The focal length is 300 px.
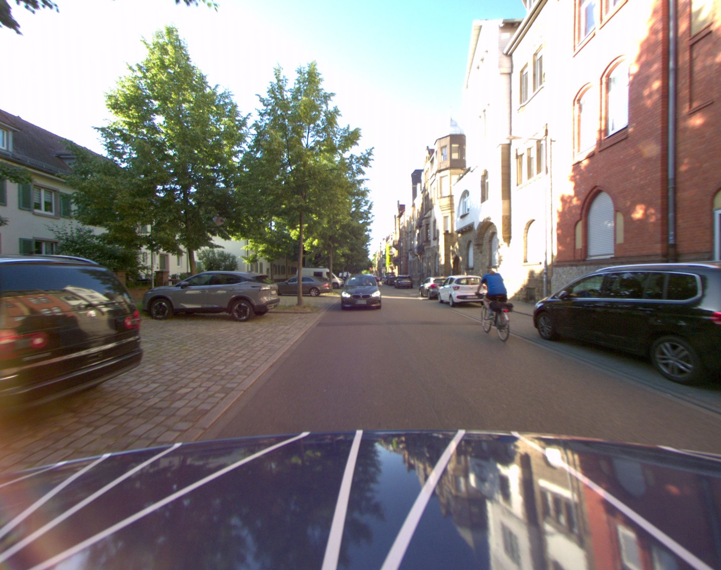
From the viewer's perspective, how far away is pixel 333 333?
861cm

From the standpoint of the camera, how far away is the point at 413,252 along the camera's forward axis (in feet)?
150

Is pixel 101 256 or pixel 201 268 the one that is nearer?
pixel 101 256

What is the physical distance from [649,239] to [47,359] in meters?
12.0

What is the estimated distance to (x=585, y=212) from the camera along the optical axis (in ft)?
33.9

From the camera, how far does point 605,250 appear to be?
9.72 meters

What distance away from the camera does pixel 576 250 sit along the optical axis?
1079 cm

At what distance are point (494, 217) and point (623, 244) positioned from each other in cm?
849

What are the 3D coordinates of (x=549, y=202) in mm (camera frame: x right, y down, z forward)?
(8003, -3488, 12700)

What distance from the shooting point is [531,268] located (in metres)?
14.1

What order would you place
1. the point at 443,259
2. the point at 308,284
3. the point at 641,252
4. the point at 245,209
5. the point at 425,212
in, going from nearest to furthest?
the point at 641,252, the point at 245,209, the point at 308,284, the point at 443,259, the point at 425,212

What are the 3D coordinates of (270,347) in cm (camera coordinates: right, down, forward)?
(-207, 143, 703)

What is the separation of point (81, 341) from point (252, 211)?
10231 millimetres

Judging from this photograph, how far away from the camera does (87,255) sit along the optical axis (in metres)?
14.5

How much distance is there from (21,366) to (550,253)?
49.2ft

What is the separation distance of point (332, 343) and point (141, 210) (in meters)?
10.0

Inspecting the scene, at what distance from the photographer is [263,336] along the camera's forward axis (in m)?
8.16

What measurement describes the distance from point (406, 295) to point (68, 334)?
23.8m

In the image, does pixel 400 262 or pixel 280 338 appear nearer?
pixel 280 338

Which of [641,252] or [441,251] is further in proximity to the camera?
[441,251]

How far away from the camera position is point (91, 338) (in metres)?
3.29

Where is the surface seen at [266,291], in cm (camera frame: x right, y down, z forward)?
(-306, 20, 995)

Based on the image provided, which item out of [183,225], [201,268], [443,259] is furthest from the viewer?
[201,268]
